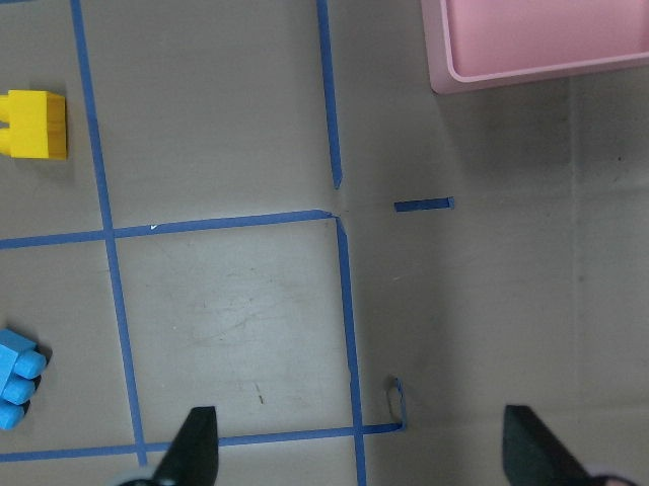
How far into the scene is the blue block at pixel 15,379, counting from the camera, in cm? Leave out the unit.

48.2

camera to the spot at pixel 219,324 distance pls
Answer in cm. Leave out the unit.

49.9

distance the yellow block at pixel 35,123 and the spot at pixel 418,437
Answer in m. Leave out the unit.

0.501

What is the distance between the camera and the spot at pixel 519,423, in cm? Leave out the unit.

13.3

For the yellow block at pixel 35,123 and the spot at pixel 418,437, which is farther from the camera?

spot at pixel 418,437

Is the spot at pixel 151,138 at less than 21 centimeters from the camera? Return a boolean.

false

